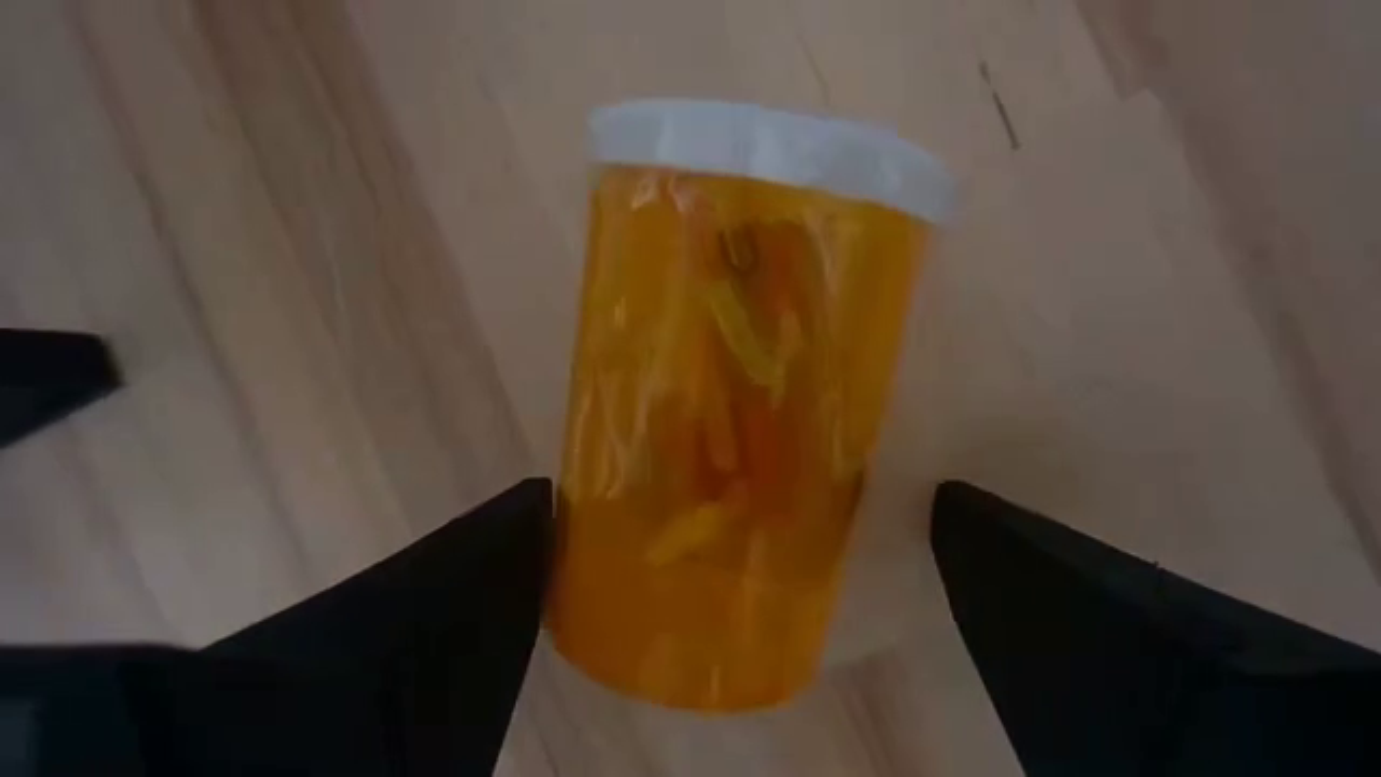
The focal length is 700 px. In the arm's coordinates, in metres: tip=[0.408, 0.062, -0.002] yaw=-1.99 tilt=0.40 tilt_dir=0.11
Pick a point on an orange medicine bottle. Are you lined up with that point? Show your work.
Orange medicine bottle: at (734, 389)
Going straight down, the gripper lands at: (759, 517)
Error right in the image ≈ 0.000 m
Error up in the image ≈ 0.020 m
Image right, in the arm's axes = (cos(yaw), sin(yaw)) = (cos(-1.99), sin(-1.99)) = (-0.407, -0.913)
Image up, in the arm's axes = (-sin(yaw), cos(yaw)) = (0.913, -0.407)
Move = error right × image right + error up × image up = 0.000 × (-0.407, -0.913) + 0.020 × (0.913, -0.407) = (0.018, -0.008) m
Target = tip + move = (0.408, 0.062) + (0.018, -0.008) = (0.426, 0.054) m
Distance to move = √(0.018² + (-0.008)²) = 0.01970 m
Lined up (within 0.02 m)? 0.01970 < 0.02, so yes
